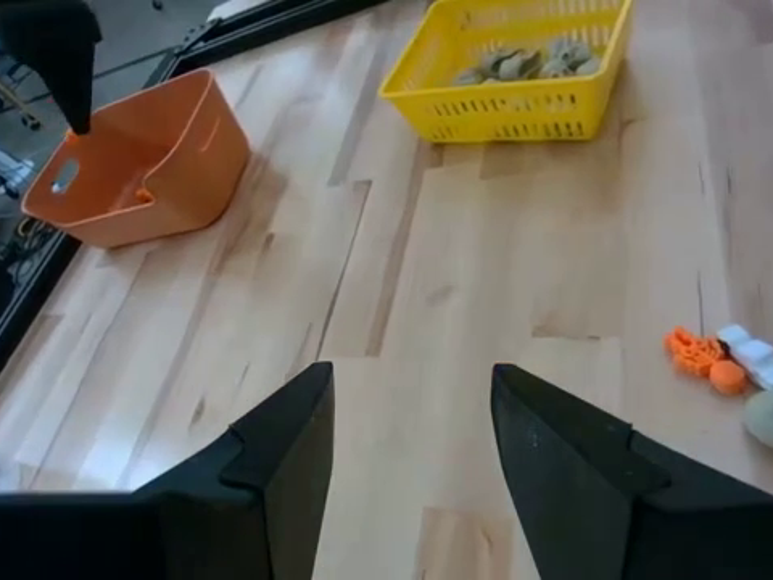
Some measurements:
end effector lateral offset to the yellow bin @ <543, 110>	0.098 m right.
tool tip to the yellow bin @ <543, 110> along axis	0.243 m.
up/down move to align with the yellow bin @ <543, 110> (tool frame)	0.053 m up.
